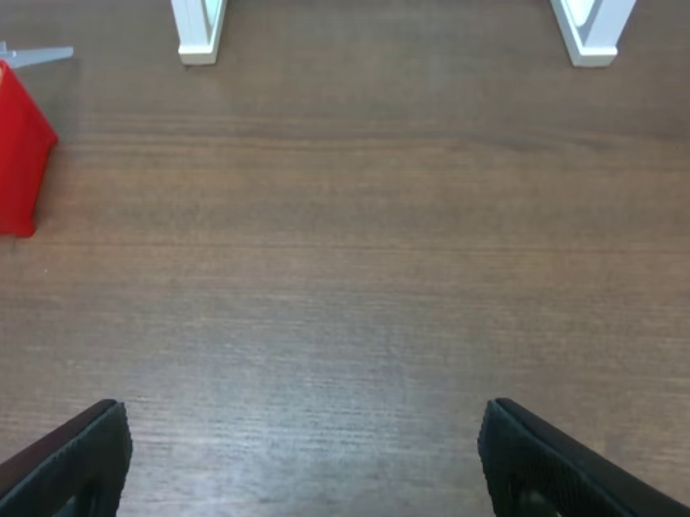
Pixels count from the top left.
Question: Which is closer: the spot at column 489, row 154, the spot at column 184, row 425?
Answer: The spot at column 184, row 425.

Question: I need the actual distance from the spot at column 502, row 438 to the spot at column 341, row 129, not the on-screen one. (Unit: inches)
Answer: 10.2 inches.

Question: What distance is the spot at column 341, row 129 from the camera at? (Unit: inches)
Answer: 12.5 inches.

